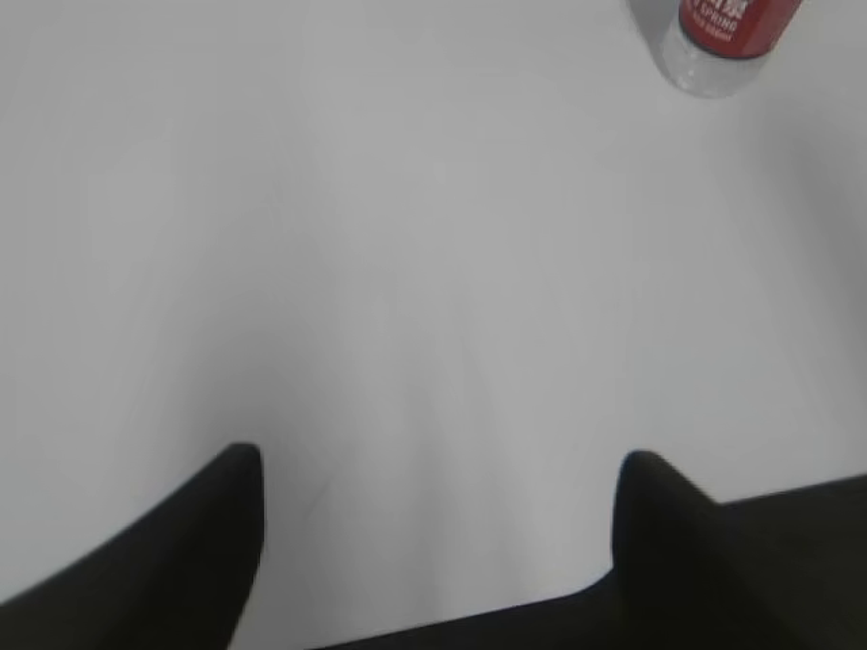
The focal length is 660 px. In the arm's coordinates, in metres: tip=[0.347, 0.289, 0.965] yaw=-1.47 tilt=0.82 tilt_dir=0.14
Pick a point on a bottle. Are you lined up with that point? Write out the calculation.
Bottle: at (718, 44)
Going straight down, the gripper lands at: (458, 566)
Gap right in the picture ≈ 0.147 m
Gap up in the picture ≈ 0.271 m
Picture right, in the arm's axes = (cos(yaw), sin(yaw)) = (cos(-1.47), sin(-1.47)) = (0.101, -0.995)
Picture up, in the arm's axes = (-sin(yaw), cos(yaw)) = (0.995, 0.101)
Move = gap right × picture right + gap up × picture up = 0.147 × (0.101, -0.995) + 0.271 × (0.995, 0.101) = (0.284, -0.119) m
New position = tip + move = (0.347, 0.289) + (0.284, -0.119) = (0.631, 0.170) m
Distance to move = √(0.284² + (-0.119)²) = 0.308 m
Lined up (within 0.02 m)? 0.308 ≥ 0.02, so no
